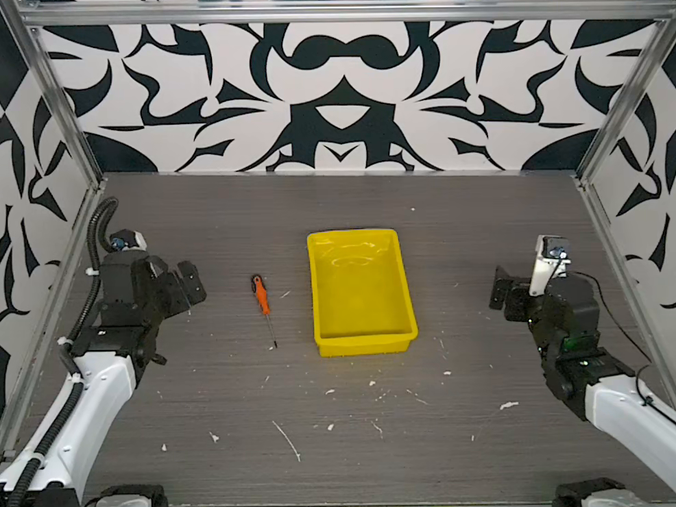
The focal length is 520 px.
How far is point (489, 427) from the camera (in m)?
0.86
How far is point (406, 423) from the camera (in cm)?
86.7
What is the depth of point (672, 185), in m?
0.98
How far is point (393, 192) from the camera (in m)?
1.23
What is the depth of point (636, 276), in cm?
110.3
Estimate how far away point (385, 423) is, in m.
0.87
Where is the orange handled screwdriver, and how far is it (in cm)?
(263, 300), 100.3 cm
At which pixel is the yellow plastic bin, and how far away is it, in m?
(362, 297), 1.025 m
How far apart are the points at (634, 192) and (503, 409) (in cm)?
57.6
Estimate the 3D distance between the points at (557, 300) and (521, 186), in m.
0.65
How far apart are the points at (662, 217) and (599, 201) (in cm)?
25.1
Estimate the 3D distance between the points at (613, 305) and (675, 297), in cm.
10.3
